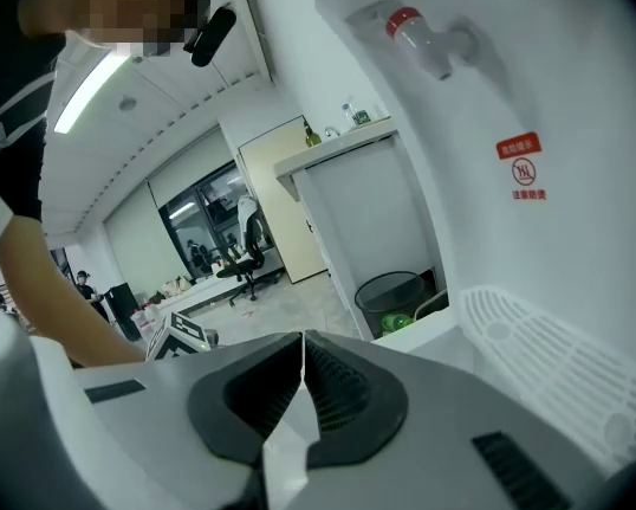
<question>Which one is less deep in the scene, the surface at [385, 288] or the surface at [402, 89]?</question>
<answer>The surface at [402, 89] is nearer.</answer>
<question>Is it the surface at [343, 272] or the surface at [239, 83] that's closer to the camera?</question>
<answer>It's the surface at [343, 272].</answer>
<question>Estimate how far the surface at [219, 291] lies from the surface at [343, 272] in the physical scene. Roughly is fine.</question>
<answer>approx 250 cm</answer>
